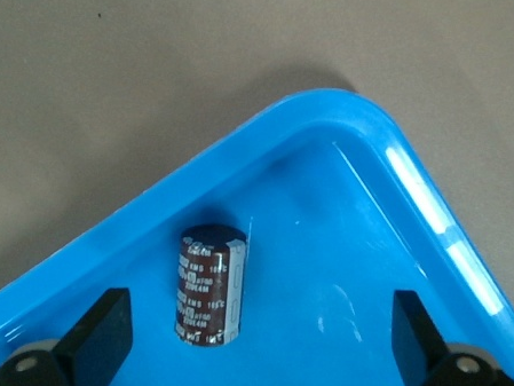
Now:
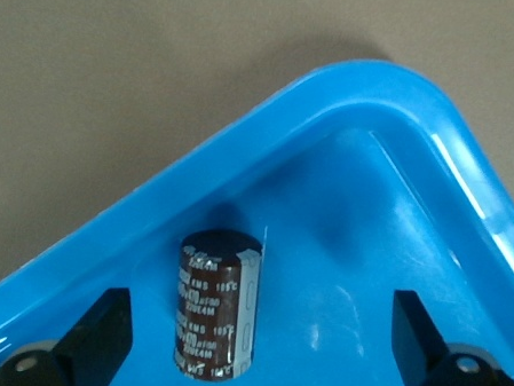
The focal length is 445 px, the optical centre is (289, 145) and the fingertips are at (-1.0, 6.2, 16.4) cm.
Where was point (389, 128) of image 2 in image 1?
[349, 142]
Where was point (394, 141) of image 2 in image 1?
[353, 151]
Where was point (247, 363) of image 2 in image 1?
[235, 332]
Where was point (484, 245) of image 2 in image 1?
[431, 244]
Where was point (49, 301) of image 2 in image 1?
[61, 292]
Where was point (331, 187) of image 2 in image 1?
[304, 187]
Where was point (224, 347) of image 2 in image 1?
[217, 318]
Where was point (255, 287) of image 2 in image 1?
[241, 269]
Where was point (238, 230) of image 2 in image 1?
[227, 224]
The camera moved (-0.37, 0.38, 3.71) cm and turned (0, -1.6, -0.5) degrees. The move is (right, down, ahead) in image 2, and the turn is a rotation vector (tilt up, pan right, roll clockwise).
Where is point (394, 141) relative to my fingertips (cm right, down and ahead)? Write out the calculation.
Same point in image 1: (353, 151)
Lens distortion: small
Corrected for the turn = (353, 151) rotated by (0, 1.6, 0.5) degrees = (366, 152)
Disparity in x = 366 − 394 = -28 px
Pixels from centre = 366 − 289 = 77 px
Depth = (focal length × move right − pixels from centre × move ahead) ÷ disparity = (445 × (-0.37) − 77 × 3.71) ÷ (-28) = (-164.65 − 285.67) ÷ (-28) = -450.32 ÷ (-28) = 16.1 cm
Right of the camera = (x − centre x) × depth ÷ focal length = (394 − 289) × 16.1 ÷ 445 = 3.8 cm
Down from the camera = (y − centre y) × depth ÷ focal length = (141 − 145) × 16.1 ÷ 445 = -0.1 cm
Offset = (right, down, depth) − fingertips = (3.8, -0.1, 16.1) − (-1.0, 6.2, 16.4) = (4.8, -6.3, -0.3) cm
Would closing now pinch that exact spot? no
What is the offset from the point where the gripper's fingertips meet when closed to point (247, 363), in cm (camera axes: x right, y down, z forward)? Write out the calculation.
Same point in image 1: (235, 332)
Lens distortion: small
Corrected for the turn = (235, 332) rotated by (0, 1.6, 0.5) degrees = (246, 331)
Disparity in y = 331 − 363 = -32 px
Pixels from centre = 331 − 145 = 186 px
Depth = (focal length × move down − pixels from centre × move ahead) ÷ disparity = (445 × 0.38 − 186 × 3.71) ÷ (-32) = (169.1 − 690.06) ÷ (-32) = -520.96 ÷ (-32) = 16.3 cm
Right of the camera = (x − centre x) × depth ÷ focal length = (247 − 289) × 16.3 ÷ 445 = -1.5 cm
Down from the camera = (y − centre y) × depth ÷ focal length = (363 − 145) × 16.3 ÷ 445 = 8.0 cm
Offset = (right, down, depth) − fingertips = (-1.5, 8.0, 16.3) − (-1.0, 6.2, 16.4) = (-0.5, 1.8, -0.1) cm
Would closing now pinch that exact spot? maybe
